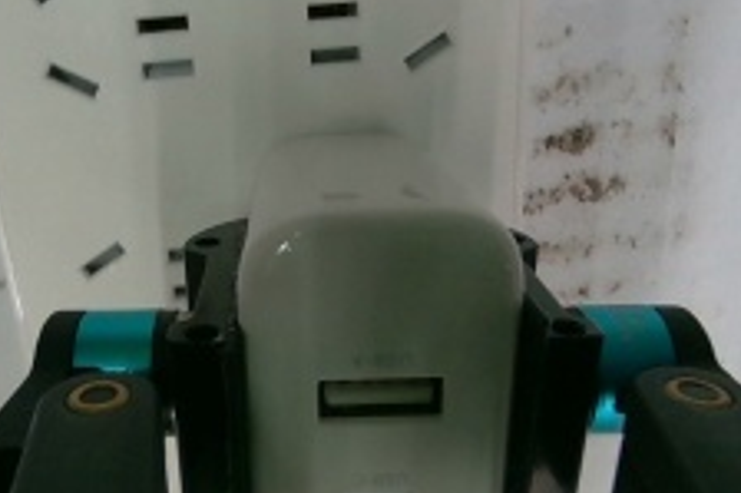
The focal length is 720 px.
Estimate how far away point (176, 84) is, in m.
0.108
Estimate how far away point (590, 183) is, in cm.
15.0
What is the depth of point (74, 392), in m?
0.074
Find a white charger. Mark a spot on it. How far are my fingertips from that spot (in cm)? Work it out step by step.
Where the fingertips would meet: pixel (340, 325), depth ≈ 11.2 cm
White charger: pixel (378, 286), depth ≈ 7.5 cm
Forward = object depth - fingertip depth = 7.5 - 11.2 = -3.7 cm
Right of the fingertips ≈ 0.1 cm
Down from the fingertips ≈ -0.6 cm
Distance = sqrt(forward^2 + right^2 + down^2) = sqrt((-3.7)^2 + 0.1^2 + (-0.6)^2) = 3.7 cm
